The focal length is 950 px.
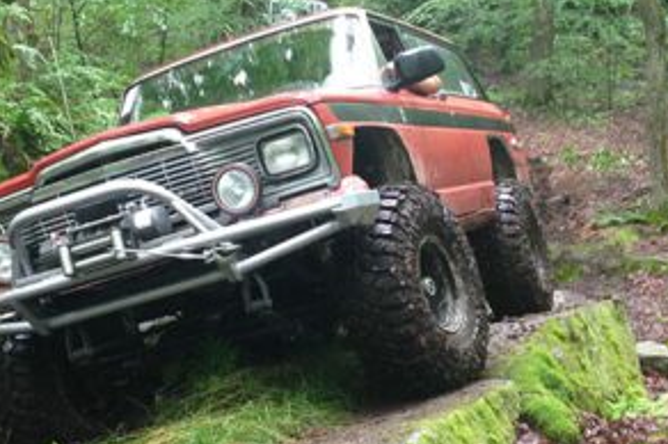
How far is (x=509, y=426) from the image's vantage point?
4.43 meters

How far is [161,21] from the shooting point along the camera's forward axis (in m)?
11.7

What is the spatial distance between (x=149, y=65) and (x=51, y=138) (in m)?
4.77

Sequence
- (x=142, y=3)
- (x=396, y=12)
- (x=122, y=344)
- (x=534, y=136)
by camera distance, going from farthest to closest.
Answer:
(x=396, y=12) > (x=534, y=136) > (x=142, y=3) > (x=122, y=344)

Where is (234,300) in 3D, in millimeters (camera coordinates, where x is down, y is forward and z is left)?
(390, 4626, 491)

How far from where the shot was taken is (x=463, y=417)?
4.03 m

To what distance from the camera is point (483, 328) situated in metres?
4.83

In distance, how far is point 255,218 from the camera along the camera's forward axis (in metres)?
3.98

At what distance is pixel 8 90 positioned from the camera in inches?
373

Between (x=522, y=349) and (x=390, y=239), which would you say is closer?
(x=390, y=239)

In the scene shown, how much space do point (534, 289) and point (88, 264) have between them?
3.78 metres

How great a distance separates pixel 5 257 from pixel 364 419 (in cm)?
192

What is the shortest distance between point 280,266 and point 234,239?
51 centimetres

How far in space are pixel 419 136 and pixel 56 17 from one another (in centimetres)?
875

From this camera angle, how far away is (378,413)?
14.6 ft

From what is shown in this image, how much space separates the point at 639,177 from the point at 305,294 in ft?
34.4

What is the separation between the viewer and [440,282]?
4763 mm

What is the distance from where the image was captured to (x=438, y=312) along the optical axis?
4.71 metres

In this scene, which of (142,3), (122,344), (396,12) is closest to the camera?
(122,344)

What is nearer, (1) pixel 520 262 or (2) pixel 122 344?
(2) pixel 122 344

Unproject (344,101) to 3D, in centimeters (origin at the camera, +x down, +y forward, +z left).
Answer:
(-56, 444, -5)

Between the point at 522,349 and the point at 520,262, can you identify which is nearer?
the point at 522,349

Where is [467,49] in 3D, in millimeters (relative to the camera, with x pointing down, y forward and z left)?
(-3578, 20026, -2779)
